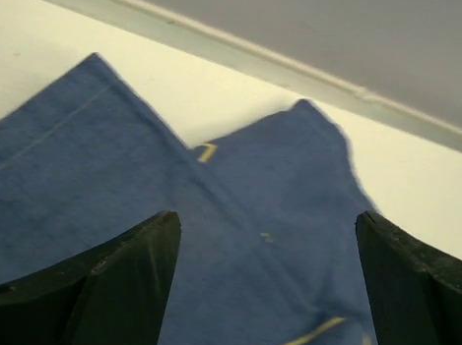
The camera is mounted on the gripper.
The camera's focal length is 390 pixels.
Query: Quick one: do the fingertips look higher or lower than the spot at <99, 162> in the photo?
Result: Lower.
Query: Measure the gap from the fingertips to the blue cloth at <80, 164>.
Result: 16.1 cm.
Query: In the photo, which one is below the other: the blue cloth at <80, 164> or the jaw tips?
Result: The jaw tips.
